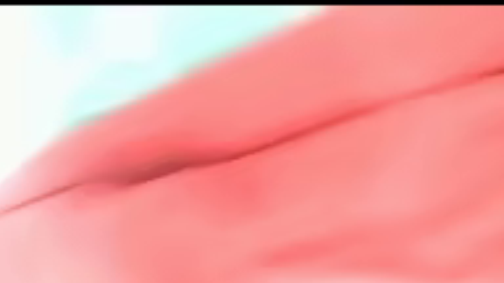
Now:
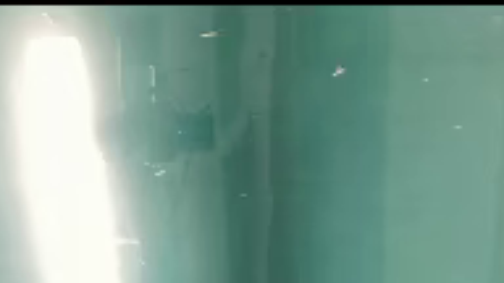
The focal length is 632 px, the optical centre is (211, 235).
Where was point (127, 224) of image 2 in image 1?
out of view
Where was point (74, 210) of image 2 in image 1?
out of view
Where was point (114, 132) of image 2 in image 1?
out of view
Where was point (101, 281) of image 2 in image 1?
out of view
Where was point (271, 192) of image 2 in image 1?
out of view
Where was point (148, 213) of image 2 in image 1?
out of view
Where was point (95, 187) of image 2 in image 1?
out of view
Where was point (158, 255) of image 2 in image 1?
out of view
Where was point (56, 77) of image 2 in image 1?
out of view
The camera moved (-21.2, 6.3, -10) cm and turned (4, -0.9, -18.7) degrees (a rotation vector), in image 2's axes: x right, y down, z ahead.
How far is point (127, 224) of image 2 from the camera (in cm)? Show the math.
Match in image 1: out of view, so can't triangulate
Depth by eye ≈ 34.1 cm
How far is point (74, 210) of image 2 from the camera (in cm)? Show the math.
Match in image 1: out of view, so can't triangulate
Depth by eye ≈ 33.6 cm
